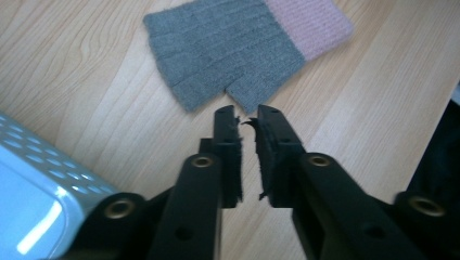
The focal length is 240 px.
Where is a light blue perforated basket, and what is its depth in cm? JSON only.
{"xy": [51, 192], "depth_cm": 9.2}
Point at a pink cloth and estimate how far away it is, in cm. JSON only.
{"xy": [317, 25], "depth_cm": 19.3}
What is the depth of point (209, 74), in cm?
18.9
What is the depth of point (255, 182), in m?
0.18
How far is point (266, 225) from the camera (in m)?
0.17
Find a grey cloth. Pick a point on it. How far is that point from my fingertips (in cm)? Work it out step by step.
Where the fingertips would meet: pixel (240, 119), depth ≈ 10.8 cm
Grey cloth: pixel (222, 46), depth ≈ 19.4 cm
Forward = object depth - fingertip depth = 19.4 - 10.8 = 8.6 cm
Right of the fingertips ≈ -1.1 cm
Down from the fingertips ≈ -6.5 cm
Distance = √(forward² + right² + down²) = √(8.6² + (-1.1)² + (-6.5)²) = 10.8 cm
